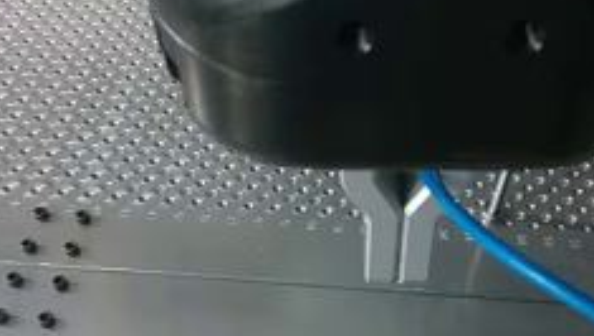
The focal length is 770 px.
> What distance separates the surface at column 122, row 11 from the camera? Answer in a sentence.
The camera is separated from the surface at column 122, row 11 by 762 millimetres.
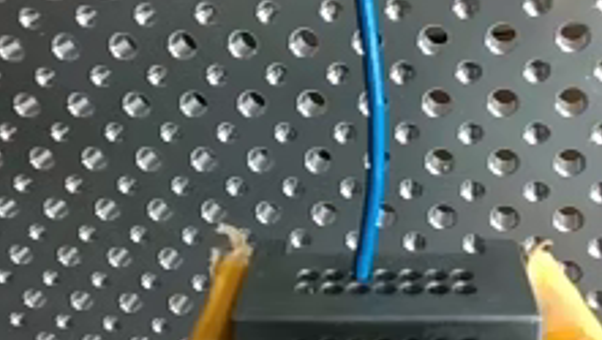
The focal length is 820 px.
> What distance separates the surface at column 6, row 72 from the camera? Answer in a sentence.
The camera is separated from the surface at column 6, row 72 by 284 millimetres.
